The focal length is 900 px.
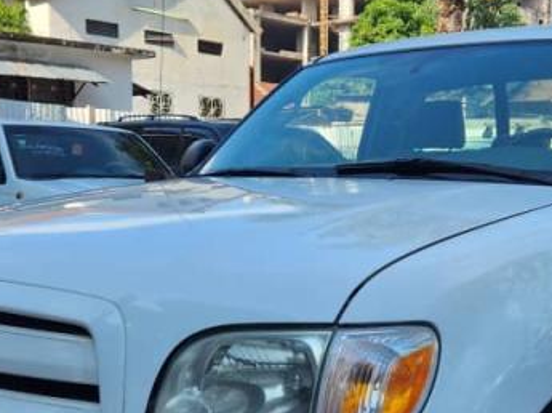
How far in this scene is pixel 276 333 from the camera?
155 cm

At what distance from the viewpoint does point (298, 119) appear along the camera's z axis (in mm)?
3220

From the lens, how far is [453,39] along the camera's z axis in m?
3.20

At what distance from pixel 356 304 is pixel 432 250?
247 millimetres

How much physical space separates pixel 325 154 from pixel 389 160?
1.06ft

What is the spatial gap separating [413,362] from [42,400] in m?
0.69

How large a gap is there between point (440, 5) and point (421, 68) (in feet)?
36.2

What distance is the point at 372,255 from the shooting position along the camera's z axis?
1.68 meters

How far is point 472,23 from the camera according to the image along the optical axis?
33.3m

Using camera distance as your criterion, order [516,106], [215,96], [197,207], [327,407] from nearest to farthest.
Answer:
[327,407]
[197,207]
[516,106]
[215,96]

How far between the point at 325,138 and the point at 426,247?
136 cm

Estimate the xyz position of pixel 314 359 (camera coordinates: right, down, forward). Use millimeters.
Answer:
(66, 262, 1535)

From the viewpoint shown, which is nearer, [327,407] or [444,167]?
[327,407]

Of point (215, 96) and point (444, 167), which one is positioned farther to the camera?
point (215, 96)

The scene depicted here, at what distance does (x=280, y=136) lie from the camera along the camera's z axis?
124 inches

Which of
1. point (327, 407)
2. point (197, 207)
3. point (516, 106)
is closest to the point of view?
point (327, 407)

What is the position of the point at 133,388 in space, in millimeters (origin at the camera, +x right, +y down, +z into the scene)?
(-245, 316, 1583)

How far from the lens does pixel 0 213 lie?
2396 mm

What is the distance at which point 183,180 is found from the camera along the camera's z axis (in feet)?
9.71

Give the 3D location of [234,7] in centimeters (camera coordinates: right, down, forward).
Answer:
(-147, -743, 3501)

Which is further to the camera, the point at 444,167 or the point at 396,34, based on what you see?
the point at 396,34

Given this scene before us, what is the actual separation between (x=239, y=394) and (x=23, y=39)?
22.9m

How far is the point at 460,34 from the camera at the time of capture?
3298 mm
